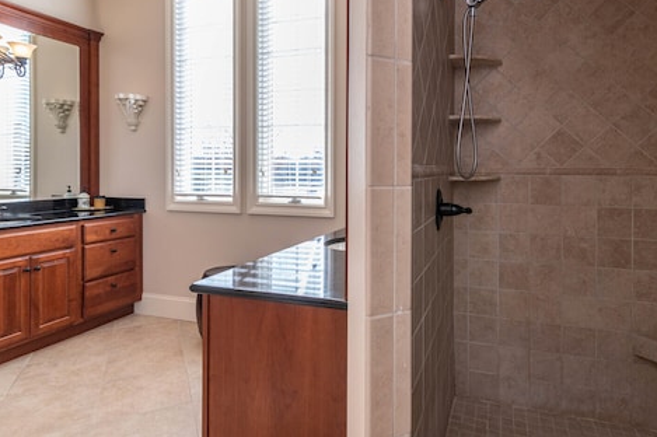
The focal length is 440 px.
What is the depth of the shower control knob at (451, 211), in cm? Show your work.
Endpoints: (438, 188), (438, 230)
True size ≈ 16.0 cm
Size in pixels = 230 − 188 = 42 px
Distance from the camera = focal length × true size ÷ size in pixels = 440 × 16.0 ÷ 42 = 167.6 cm
